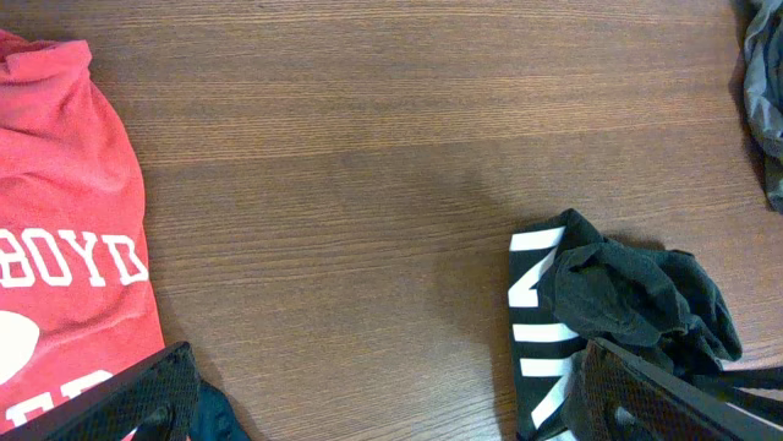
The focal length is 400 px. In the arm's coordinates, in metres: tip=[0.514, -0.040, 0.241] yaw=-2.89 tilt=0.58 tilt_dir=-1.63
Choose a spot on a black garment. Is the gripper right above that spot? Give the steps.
Black garment: at (215, 404)
Spot straight below the gripper: (332, 288)
Error right in the picture ≈ -0.088 m
Error up in the picture ≈ -0.089 m
Picture right, in the arm's axes = (cos(yaw), sin(yaw)) = (cos(-2.89), sin(-2.89)) = (-0.969, -0.249)
Picture up, in the arm's axes = (-sin(yaw), cos(yaw)) = (0.249, -0.969)
Move = error right × picture right + error up × picture up = -0.088 × (-0.969, -0.249) + (-0.089) × (0.249, -0.969) = (0.063, 0.108) m
Goal = tip + move = (0.514, -0.040) + (0.063, 0.108) = (0.577, 0.068) m
Length of the move = √(0.063² + 0.108²) = 0.125 m
Lined up (within 0.02 m)? 0.125 ≥ 0.02, so no
